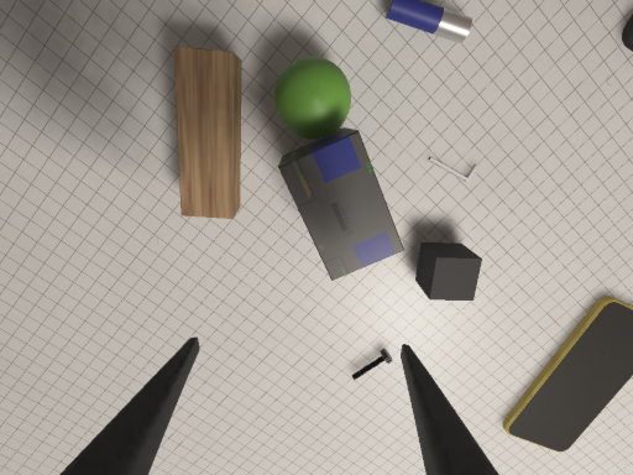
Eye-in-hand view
the ball at (313, 97) camera depth - 19 cm.
sensor-to-hex key at (454, 171) distance - 25 cm.
straight-line distance the ball at (313, 97) to the battery at (429, 19) - 9 cm.
camera-to-phone at (577, 379) distance - 31 cm.
front-most of the bolt at (373, 364), the block at (208, 131) - The block.
spatial distance the box at (341, 202) to the phone at (577, 379) - 28 cm.
the box at (341, 202) depth value - 19 cm.
distance from camera to the battery at (429, 19) - 21 cm.
